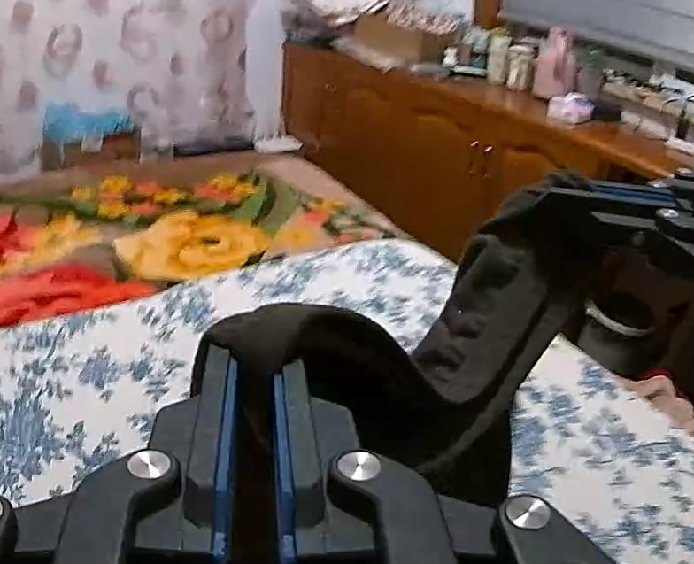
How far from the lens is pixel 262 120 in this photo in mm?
2197

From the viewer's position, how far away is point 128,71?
1.788 metres

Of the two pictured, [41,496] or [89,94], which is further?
[89,94]

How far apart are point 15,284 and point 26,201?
39.7 cm

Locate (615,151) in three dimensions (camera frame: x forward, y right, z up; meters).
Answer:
(1.235, 0.685, 0.303)

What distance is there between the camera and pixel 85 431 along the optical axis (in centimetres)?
31.6

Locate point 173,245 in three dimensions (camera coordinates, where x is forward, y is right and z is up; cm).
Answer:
(103.6, -33.7, 6.9)

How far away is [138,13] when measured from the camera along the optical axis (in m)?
1.709

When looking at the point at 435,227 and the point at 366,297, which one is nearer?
the point at 366,297

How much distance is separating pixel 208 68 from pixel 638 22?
1.566 m

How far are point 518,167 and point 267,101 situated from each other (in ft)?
3.781

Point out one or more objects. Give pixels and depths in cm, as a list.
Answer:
- blue-flowered white sheet [91,386]: 35.0 cm
- low cabinet [446,138]: 163.8 cm
- bright floral blanket [127,253]: 98.8 cm

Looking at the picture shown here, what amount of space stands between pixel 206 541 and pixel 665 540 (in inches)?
14.08

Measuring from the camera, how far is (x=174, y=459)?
7.5cm

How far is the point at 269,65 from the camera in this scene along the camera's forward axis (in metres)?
2.111

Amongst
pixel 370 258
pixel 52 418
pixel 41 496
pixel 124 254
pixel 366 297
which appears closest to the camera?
pixel 41 496

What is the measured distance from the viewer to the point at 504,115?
146.6 centimetres

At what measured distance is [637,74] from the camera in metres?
1.520
